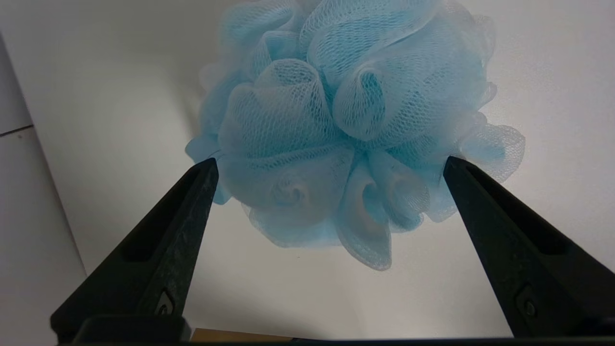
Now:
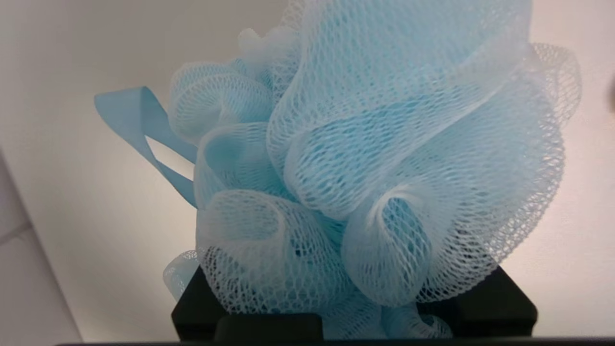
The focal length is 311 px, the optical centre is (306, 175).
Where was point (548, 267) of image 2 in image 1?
[558, 190]
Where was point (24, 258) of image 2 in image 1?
[25, 159]
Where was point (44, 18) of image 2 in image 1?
out of view
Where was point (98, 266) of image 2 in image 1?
[101, 175]
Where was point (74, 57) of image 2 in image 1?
out of view
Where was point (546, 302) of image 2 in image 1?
hidden
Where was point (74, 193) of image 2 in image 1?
[80, 90]
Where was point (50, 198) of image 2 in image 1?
[54, 96]
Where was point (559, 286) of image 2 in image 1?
[566, 210]
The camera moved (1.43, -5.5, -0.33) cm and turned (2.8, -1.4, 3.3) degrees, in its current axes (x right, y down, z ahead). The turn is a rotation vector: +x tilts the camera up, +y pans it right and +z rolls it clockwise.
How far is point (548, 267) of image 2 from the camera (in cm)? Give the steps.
Match in image 1: (558, 190)
Lens distortion: small
Without the rotation = (558, 190) rotated by (-2.8, 1.4, -3.3) degrees = (572, 191)
Parallax in y = 191 - 267 = -76 px
Pixels from centre = 191 - 175 = 16 px
Depth = (focal length · move down - pixels from centre · move ahead) / parallax = (311 · (-5.5) - 16 · (-0.33)) / (-76) = (-1710.5 - (-5.28)) / (-76) = -1705.22 / (-76) = 22.4 cm
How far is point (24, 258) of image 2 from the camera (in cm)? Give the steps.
Match in image 1: (25, 159)
Lens distortion: small
Without the rotation = (25, 159) rotated by (-2.8, 1.4, -3.3) degrees = (39, 190)
Parallax in y = 190 - 258 = -68 px
Pixels from centre = 190 - 175 = 15 px
Depth = (focal length · move down - pixels from centre · move ahead) / parallax = (311 · (-5.5) - 15 · (-0.33)) / (-68) = (-1710.5 - (-4.95)) / (-68) = -1705.55 / (-68) = 25.1 cm
